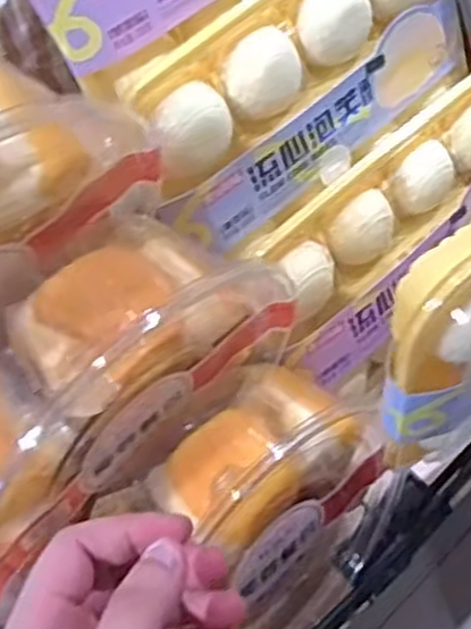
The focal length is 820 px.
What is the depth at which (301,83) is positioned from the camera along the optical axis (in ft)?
1.751

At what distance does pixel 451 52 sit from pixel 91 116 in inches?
12.27

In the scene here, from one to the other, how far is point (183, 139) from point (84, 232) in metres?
0.103

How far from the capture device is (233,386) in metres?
0.509

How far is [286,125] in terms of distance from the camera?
1.715 feet

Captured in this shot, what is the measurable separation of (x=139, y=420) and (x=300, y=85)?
239mm

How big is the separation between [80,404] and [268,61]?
235 millimetres

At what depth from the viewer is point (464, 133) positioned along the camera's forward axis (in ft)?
1.946

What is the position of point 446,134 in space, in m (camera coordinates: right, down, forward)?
(0.156, -0.133, 0.592)

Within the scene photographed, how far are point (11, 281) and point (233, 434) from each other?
0.154 meters

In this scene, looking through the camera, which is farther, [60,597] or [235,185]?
[235,185]

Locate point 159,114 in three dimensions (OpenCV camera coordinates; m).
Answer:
(-0.045, -0.119, 0.488)

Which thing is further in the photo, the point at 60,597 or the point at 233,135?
the point at 233,135

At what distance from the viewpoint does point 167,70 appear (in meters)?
0.495

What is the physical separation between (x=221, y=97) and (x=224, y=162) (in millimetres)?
40

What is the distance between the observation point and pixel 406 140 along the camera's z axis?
589mm

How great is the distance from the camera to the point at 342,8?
0.520 meters

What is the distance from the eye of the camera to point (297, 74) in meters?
0.522

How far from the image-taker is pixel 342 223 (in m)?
0.564

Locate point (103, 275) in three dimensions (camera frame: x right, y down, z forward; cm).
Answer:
(-6.4, -2.0, 41.1)
